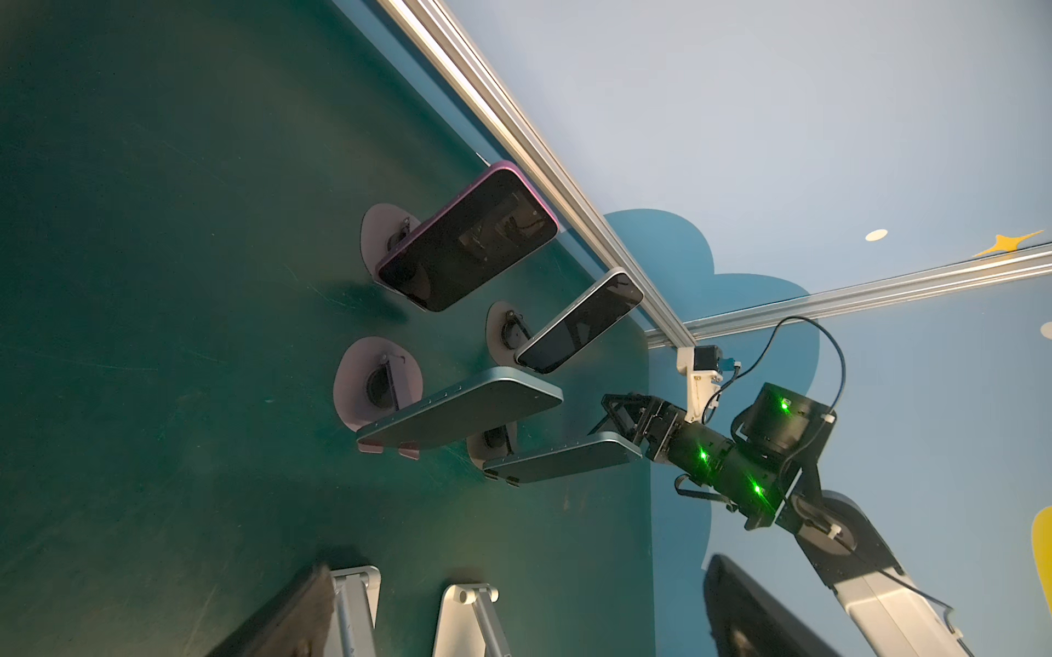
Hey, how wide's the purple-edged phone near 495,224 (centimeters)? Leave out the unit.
6.8
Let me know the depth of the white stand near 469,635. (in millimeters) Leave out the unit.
344
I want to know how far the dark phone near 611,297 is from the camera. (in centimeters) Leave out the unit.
37.6
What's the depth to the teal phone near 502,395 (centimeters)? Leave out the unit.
22.0
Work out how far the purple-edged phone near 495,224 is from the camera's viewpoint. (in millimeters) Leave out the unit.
271
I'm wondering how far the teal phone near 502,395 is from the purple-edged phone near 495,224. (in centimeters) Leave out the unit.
12.4
